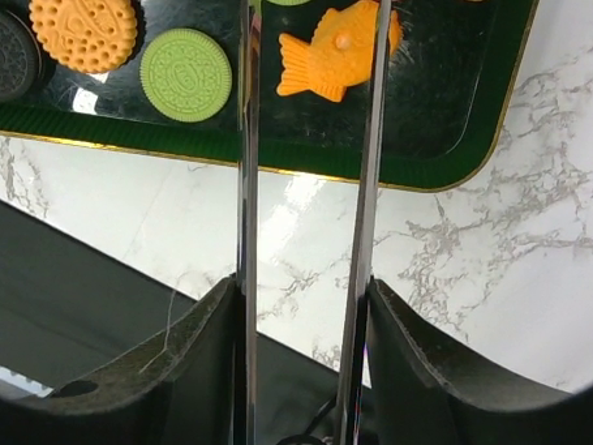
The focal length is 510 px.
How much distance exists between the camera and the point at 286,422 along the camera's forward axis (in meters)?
0.35

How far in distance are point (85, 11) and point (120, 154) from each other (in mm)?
75

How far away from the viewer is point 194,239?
29.8 centimetres

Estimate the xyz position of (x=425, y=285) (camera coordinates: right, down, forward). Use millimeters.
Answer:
(77, 37, 304)

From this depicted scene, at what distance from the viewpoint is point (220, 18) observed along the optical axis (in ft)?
0.79

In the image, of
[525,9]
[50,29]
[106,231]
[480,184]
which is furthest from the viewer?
[106,231]

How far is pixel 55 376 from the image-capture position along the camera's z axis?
34.2cm

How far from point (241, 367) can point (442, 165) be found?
16.8 cm

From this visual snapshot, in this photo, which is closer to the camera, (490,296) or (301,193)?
(301,193)

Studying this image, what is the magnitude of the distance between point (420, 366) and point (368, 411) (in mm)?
279

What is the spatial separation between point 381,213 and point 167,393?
22.5 cm

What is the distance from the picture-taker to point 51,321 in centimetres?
32.4

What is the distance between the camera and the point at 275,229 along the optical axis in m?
0.29

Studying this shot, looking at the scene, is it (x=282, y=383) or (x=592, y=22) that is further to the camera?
(x=282, y=383)

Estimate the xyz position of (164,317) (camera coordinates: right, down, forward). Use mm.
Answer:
(-82, 60, 321)

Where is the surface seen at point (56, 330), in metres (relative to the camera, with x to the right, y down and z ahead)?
(-0.153, 0.069, 0.327)

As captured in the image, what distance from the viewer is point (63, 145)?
27.7 centimetres

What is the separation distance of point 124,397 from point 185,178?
22.4cm

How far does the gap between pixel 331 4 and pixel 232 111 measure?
0.07m

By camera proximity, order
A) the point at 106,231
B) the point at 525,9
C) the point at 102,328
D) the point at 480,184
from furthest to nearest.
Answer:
the point at 102,328 > the point at 106,231 > the point at 480,184 > the point at 525,9

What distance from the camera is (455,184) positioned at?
0.25m

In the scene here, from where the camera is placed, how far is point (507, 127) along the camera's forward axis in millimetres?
261

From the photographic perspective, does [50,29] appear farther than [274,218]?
No
